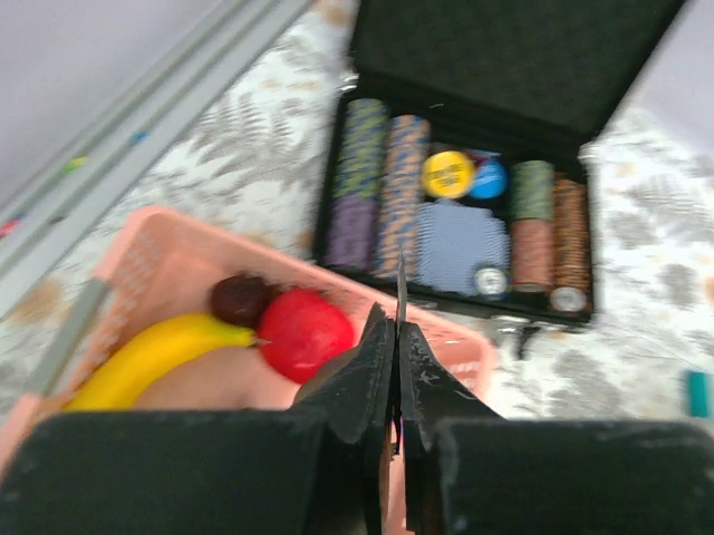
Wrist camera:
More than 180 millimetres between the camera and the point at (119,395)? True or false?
true

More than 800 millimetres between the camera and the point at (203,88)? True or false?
false

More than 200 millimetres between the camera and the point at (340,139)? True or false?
true

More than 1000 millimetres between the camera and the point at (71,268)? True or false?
false

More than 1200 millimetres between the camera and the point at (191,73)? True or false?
false

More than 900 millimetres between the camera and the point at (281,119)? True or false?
false

